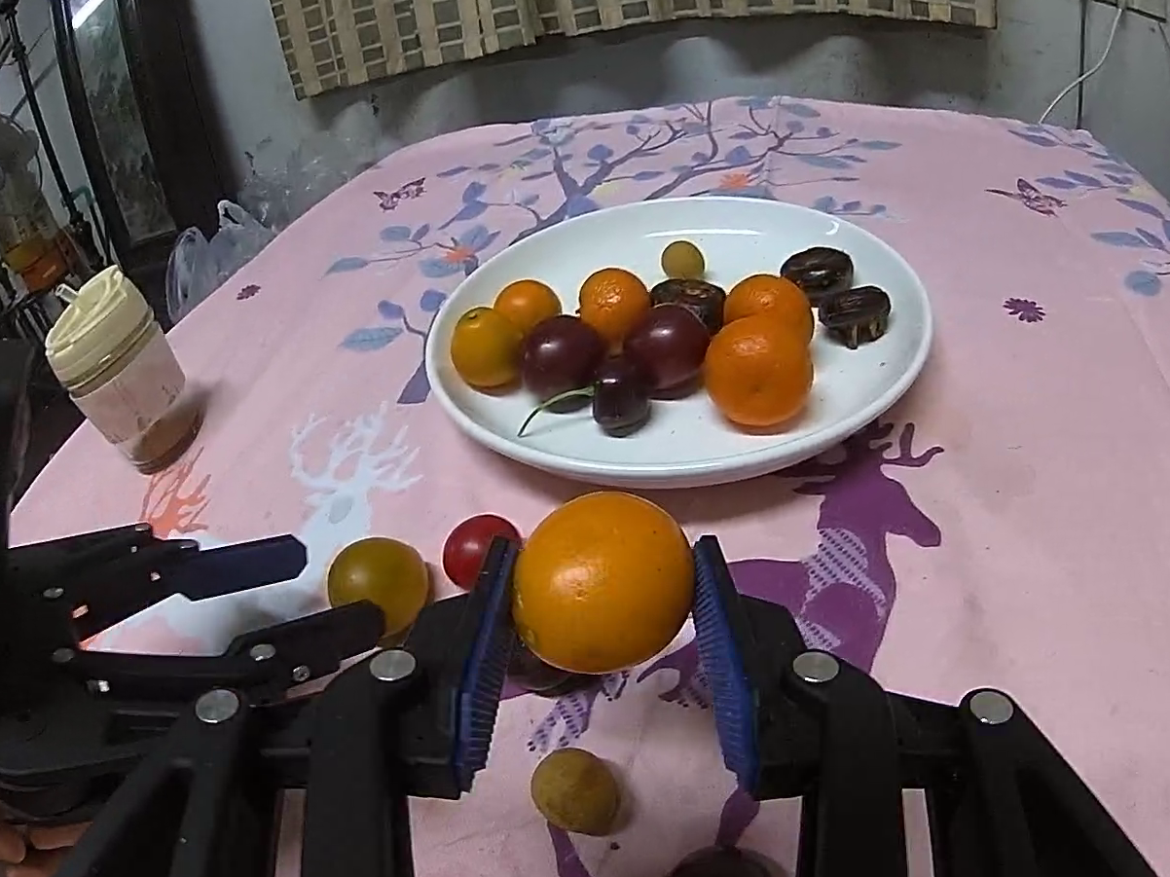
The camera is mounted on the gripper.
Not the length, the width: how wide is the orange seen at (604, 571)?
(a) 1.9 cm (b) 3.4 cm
b
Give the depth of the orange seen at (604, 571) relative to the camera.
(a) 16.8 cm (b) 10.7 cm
b
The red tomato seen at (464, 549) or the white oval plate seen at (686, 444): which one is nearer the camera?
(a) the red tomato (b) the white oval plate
a
